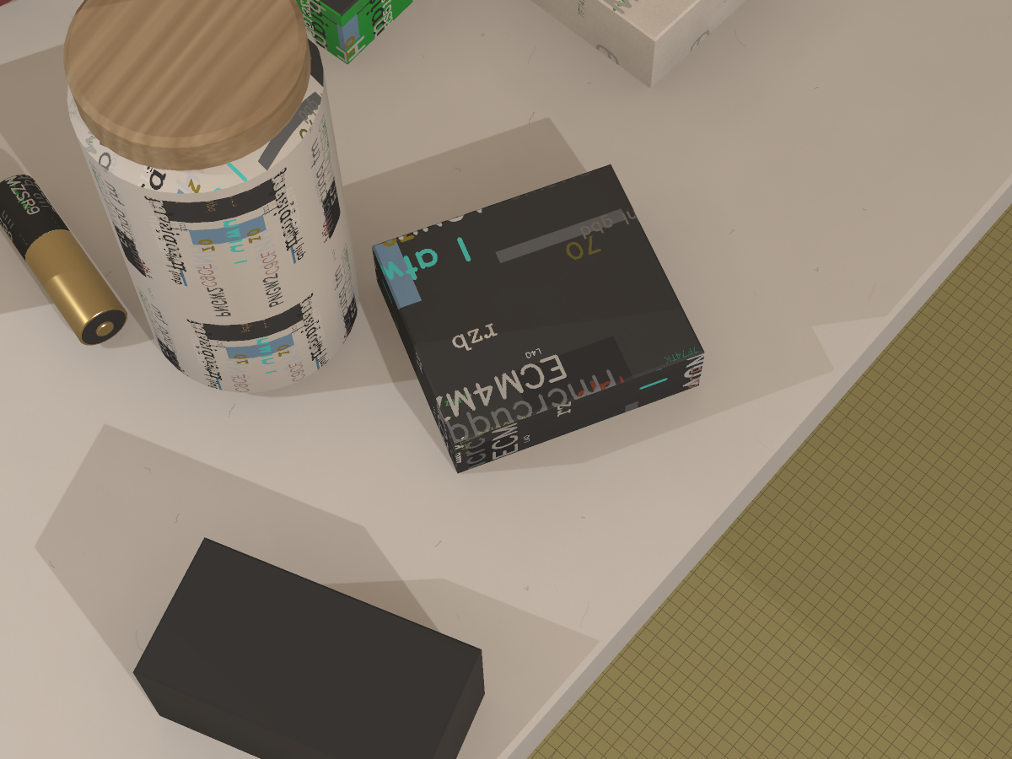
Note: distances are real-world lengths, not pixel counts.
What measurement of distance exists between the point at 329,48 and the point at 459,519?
7.50 inches

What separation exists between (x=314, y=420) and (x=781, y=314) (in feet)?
0.532

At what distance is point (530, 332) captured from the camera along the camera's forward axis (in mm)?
609

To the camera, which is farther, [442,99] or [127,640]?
[442,99]

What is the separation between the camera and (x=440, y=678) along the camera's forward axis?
0.537 meters

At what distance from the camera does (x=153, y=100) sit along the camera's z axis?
501mm

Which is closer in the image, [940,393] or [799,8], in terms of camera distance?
[799,8]

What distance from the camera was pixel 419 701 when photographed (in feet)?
1.753

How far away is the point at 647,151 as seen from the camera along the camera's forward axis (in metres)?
0.670

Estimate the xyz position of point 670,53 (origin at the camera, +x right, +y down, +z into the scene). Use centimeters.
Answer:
(5.9, -11.7, 67.4)

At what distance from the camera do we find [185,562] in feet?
1.975

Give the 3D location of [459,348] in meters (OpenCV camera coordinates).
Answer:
(-0.015, -0.010, 0.607)

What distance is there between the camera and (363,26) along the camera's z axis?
68.0 cm

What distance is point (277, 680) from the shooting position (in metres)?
0.537

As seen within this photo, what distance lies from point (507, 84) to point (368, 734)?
0.261 meters

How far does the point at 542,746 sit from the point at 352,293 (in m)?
0.704

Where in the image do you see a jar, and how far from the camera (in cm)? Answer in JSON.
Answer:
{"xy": [218, 181], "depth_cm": 51.1}
